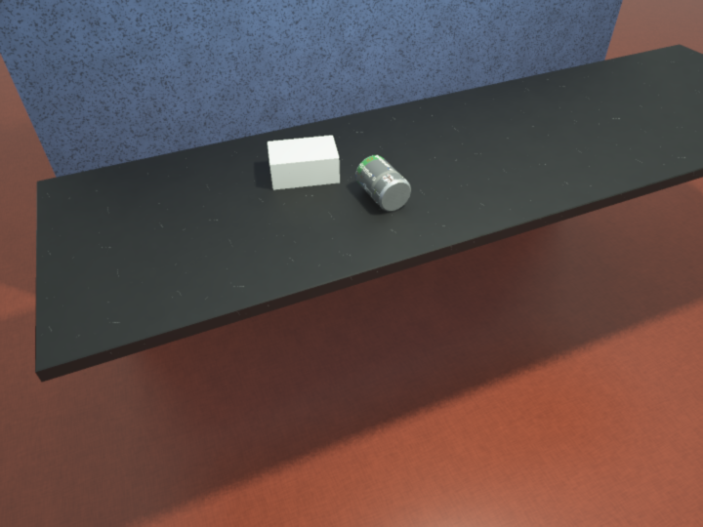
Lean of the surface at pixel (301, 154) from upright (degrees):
90°
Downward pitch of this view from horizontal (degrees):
42°
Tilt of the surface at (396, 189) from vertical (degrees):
0°
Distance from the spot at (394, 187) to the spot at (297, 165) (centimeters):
22 centimeters
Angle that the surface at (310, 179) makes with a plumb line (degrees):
0°
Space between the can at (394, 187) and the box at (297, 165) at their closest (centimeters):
4 centimeters
